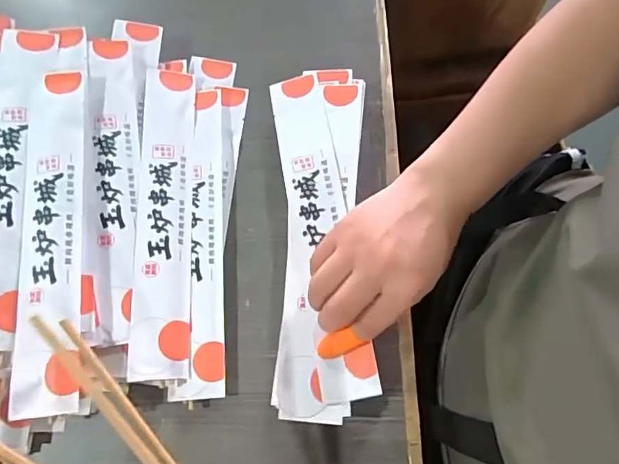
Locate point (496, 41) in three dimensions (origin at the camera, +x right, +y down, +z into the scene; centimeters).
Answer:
(29.8, -30.3, 76.8)

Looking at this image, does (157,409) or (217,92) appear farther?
(217,92)

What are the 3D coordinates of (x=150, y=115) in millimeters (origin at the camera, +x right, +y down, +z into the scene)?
(-142, -104, 435)

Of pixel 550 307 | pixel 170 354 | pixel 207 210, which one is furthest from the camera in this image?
pixel 207 210

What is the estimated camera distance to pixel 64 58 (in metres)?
0.435

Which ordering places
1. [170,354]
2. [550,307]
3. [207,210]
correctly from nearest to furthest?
[550,307]
[170,354]
[207,210]

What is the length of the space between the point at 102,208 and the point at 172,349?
0.427ft

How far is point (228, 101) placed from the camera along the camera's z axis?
0.466 m

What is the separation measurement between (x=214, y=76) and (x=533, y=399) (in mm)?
391

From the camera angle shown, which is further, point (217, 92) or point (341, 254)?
point (217, 92)

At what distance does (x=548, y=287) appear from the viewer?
0.303 meters

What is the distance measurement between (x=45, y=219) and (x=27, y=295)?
0.060 metres

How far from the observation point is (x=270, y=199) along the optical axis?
1.445 ft

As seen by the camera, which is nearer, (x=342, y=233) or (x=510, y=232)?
(x=342, y=233)

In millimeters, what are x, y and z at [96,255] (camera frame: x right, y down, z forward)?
(-168, 18, 385)

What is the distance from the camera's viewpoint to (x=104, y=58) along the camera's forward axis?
44.4 centimetres

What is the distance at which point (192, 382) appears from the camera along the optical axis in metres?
0.376

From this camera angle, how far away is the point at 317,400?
34.7cm

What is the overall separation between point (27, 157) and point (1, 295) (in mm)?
113

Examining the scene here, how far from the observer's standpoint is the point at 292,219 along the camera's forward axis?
1.301ft

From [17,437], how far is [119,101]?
282 millimetres

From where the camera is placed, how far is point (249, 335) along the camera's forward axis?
395 millimetres

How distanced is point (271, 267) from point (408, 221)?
0.141 m
